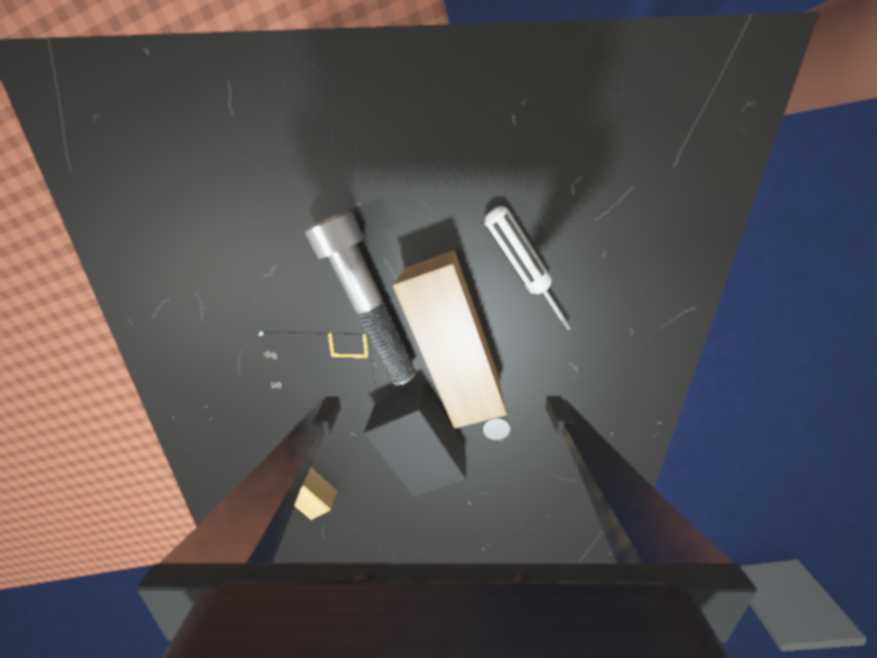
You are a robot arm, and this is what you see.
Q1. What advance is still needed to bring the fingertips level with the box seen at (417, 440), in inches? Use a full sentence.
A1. Along where the gripper points, the separation between its tips and the box seen at (417, 440) is 2.7 in.

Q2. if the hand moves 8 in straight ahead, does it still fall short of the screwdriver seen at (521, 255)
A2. No.

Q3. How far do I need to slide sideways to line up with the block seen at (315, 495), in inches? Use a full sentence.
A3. The sideways correction needed to align the end effector with the block seen at (315, 495) is 4.4 in to the left.

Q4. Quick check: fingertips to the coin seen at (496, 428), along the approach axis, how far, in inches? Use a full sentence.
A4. In the gripper's forward direction, the gap from the tips to the coin seen at (496, 428) measures 3.9 in.

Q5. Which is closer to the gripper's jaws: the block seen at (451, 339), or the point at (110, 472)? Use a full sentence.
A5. When the block seen at (451, 339) and the point at (110, 472) are compared by distance to the fingertips, the closer is the block seen at (451, 339).

